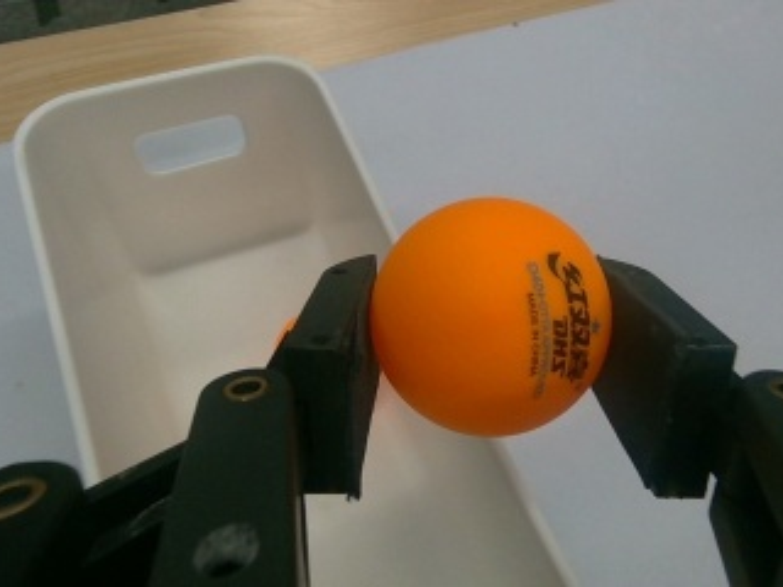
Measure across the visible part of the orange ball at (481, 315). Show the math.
Actual span ~ 4.1 cm
Endpoints: (370, 315), (610, 315)
Apparent span = 610 - 370 = 240 px
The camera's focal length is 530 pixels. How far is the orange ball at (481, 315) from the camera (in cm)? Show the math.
Depth = focal length * actual span / apparent span = 530 * 4.1 / 240 = 9.1 cm
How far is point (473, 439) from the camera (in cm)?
16.2
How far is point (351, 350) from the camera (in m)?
0.079
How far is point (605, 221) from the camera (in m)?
0.299
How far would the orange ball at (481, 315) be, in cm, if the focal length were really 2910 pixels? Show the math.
Depth = focal length * actual span / apparent span = 2910 * 4.1 / 240 = 49.7 cm
